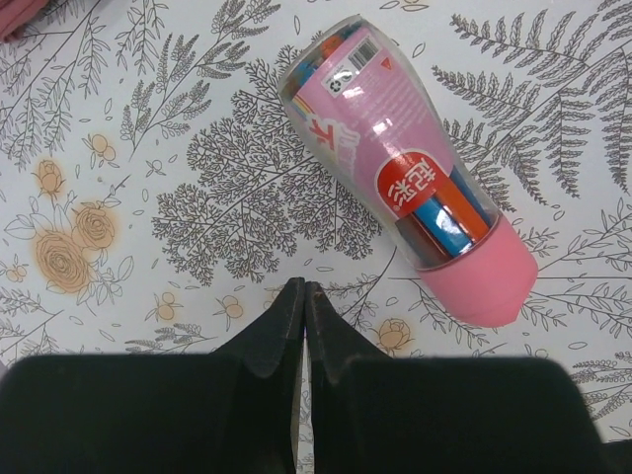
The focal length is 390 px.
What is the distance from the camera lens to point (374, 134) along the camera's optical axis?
0.133 m

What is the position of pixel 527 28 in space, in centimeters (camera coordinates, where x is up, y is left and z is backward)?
(8.4, -8.6, -15.1)

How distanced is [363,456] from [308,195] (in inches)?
6.69

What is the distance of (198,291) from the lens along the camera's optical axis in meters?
0.231

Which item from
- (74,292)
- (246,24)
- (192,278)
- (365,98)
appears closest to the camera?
(365,98)

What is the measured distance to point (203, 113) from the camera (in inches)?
7.61

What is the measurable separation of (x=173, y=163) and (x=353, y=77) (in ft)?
0.386

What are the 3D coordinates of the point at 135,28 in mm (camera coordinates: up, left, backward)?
(104, 84, -187)

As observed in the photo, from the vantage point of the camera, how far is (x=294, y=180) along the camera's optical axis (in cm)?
19.4

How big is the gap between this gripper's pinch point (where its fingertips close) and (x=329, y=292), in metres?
0.064

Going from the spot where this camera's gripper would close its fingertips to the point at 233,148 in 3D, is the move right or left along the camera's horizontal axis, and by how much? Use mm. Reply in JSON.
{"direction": "left", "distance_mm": 36}

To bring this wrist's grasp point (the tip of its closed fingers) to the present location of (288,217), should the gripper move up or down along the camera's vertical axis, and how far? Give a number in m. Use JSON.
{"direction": "up", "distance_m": 0.030}

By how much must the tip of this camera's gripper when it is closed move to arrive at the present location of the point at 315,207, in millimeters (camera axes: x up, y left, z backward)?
(35, -5, -47)

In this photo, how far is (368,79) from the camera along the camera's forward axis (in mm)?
129

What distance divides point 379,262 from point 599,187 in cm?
10.0

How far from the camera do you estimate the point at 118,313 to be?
253 mm

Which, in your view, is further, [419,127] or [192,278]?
[192,278]

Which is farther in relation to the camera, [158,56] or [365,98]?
[158,56]

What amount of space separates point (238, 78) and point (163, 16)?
0.046 m

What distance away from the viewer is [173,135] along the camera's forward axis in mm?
202

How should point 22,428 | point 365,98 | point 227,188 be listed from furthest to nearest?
point 227,188, point 365,98, point 22,428

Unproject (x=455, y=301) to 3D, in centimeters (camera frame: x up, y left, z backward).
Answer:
(-2.5, -6.0, -15.6)

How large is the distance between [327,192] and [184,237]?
8.8 cm

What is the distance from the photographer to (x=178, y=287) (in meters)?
0.234

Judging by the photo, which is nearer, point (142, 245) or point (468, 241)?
point (468, 241)

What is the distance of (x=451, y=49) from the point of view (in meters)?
0.159

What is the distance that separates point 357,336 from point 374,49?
95 millimetres
